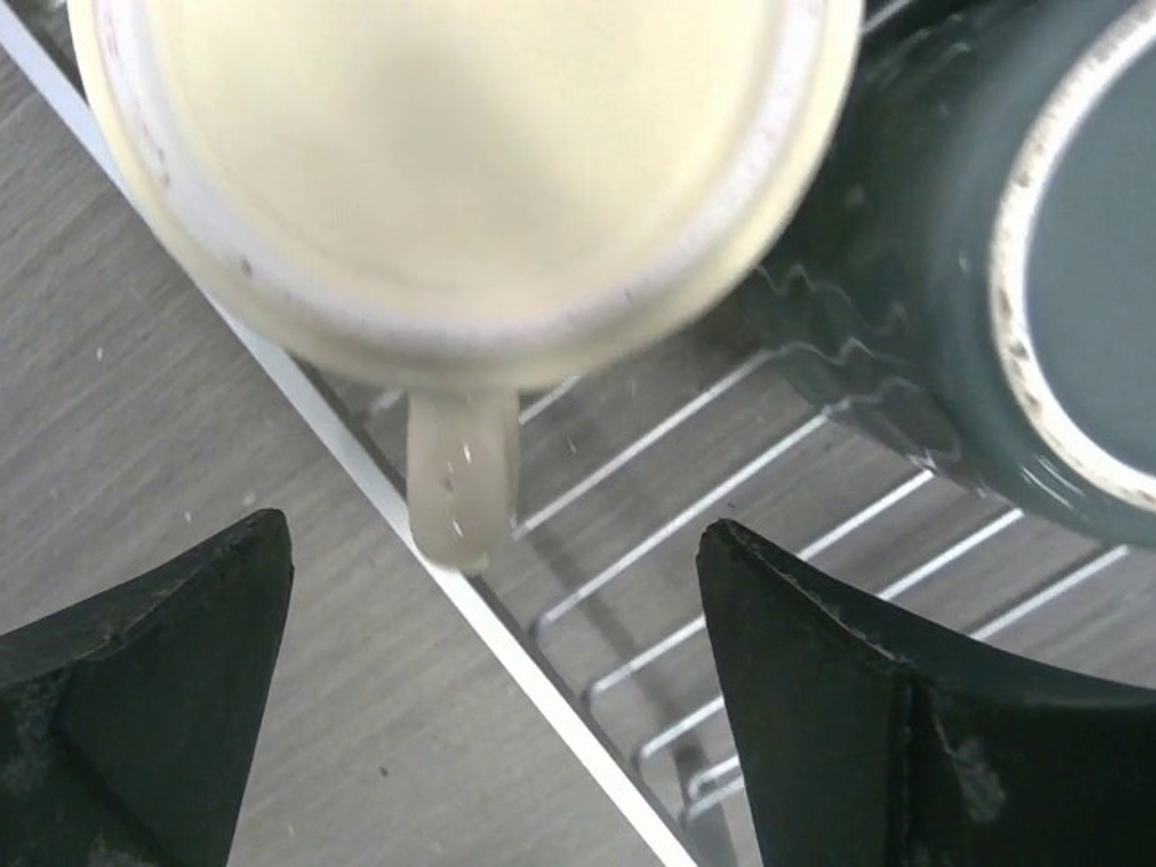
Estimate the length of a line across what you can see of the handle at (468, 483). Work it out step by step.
Actual size ~ 1.7 cm
Endpoints: (407, 483), (515, 483)
Apparent size = 515 - 407 = 108 px
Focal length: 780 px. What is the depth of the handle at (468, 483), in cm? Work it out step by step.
Distance from the camera = focal length * actual size / apparent size = 780 * 1.7 / 108 = 12.3 cm
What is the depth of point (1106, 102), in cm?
9.0
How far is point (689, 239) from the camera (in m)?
0.10
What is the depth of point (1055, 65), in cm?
9.1
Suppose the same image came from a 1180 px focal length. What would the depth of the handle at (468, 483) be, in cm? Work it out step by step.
Distance from the camera = focal length * actual size / apparent size = 1180 * 1.7 / 108 = 18.6 cm
